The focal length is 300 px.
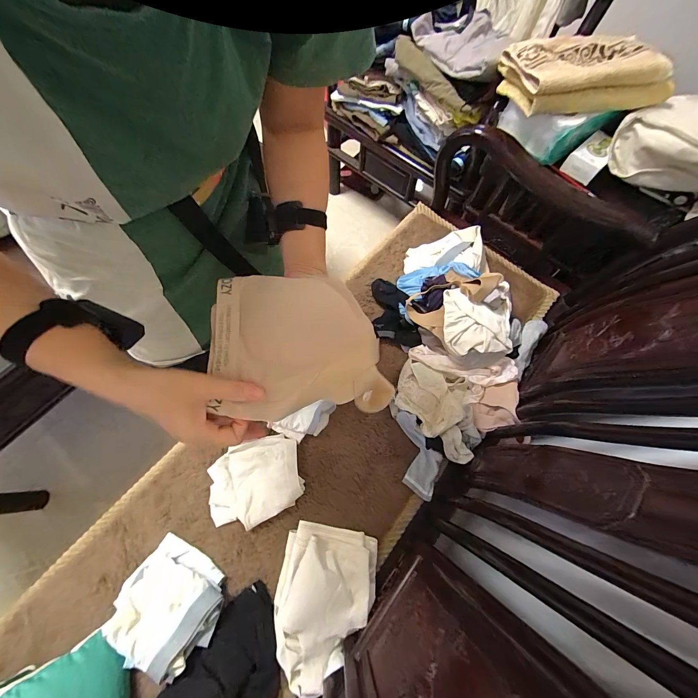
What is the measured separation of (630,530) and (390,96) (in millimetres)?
1268

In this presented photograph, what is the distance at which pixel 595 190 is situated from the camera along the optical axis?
2.495 feet

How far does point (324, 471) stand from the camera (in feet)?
2.247

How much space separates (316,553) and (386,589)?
0.158 m

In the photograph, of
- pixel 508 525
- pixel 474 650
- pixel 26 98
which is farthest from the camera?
pixel 508 525

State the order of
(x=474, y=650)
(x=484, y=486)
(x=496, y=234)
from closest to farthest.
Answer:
(x=474, y=650)
(x=484, y=486)
(x=496, y=234)

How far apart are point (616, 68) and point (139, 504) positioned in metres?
1.444

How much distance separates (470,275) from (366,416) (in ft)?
1.502

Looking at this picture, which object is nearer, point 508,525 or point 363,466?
point 508,525

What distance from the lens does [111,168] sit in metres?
0.251

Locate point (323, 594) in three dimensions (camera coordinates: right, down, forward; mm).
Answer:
(-46, 448, 555)

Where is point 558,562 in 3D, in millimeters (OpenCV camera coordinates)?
(273, 278, 396)

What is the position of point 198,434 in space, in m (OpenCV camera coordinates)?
(-0.151, 0.086, 0.306)

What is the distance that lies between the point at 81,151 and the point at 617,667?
2.221 ft

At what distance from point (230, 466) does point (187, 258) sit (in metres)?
0.429

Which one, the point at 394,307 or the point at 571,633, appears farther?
the point at 394,307

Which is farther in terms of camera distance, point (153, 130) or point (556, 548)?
point (556, 548)

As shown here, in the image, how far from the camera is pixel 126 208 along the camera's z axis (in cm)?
31.1

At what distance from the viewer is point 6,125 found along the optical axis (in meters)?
0.188

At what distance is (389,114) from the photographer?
1057 millimetres

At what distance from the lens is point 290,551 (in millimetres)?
601

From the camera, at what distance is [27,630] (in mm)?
569

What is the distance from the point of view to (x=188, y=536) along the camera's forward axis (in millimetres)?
622
